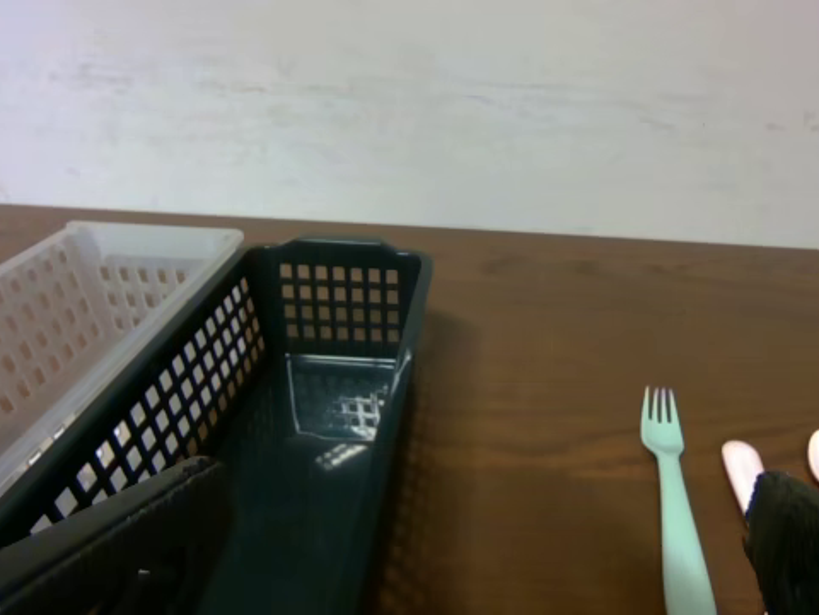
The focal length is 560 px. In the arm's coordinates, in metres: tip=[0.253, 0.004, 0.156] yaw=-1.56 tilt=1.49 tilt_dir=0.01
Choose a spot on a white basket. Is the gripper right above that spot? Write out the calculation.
White basket: at (52, 322)
Where the gripper would land: below the image
Error right in the image ≈ -0.273 m
Error up in the image ≈ 0.228 m
Image right, in the arm's axes = (cos(yaw), sin(yaw)) = (cos(-1.56), sin(-1.56)) = (0.011, -1.000)
Image up, in the arm's axes = (-sin(yaw), cos(yaw)) = (1.000, 0.011)
Move = error right × image right + error up × image up = -0.273 × (0.011, -1.000) + 0.228 × (1.000, 0.011) = (0.225, 0.276) m
New position = tip + move = (0.253, 0.004) + (0.225, 0.276) = (0.478, 0.280) m
Length of the move = √(0.225² + 0.276²) = 0.356 m
Lined up (within 0.02 m)? 0.356 ≥ 0.02, so no
